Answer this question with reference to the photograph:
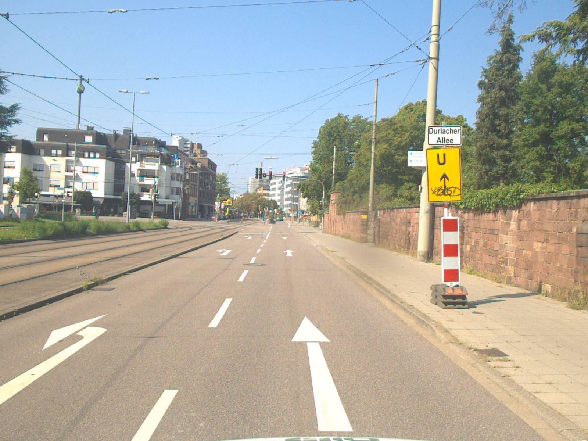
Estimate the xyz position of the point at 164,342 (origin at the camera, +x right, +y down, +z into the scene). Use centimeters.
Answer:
(-155, 139, 713)

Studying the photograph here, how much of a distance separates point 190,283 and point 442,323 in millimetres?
7166

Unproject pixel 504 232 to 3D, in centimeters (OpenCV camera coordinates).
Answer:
(504, 28, 1418)

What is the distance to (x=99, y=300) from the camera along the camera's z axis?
10.7m

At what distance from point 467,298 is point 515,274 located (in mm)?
4216

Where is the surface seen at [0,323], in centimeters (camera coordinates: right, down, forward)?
(-404, 135, 823)

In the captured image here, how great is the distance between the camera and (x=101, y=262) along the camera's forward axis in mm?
18574

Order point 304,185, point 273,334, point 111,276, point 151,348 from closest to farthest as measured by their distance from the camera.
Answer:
point 151,348
point 273,334
point 111,276
point 304,185

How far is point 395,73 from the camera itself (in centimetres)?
1010

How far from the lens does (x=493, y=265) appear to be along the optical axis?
1471 centimetres

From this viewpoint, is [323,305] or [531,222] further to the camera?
[531,222]

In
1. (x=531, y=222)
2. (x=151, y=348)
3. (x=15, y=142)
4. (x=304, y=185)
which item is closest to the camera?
(x=151, y=348)

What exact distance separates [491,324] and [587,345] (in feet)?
4.51

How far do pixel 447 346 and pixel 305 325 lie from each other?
6.96 feet

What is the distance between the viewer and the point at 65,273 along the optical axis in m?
14.7

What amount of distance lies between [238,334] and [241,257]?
15.8 m

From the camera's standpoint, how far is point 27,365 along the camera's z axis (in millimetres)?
6055

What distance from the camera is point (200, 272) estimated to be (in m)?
16.5

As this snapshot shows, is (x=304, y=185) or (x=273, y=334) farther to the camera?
(x=304, y=185)

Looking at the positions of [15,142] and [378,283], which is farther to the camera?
[15,142]

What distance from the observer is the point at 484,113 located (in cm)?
3113

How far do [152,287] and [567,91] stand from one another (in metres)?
50.2

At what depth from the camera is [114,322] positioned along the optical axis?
849 centimetres
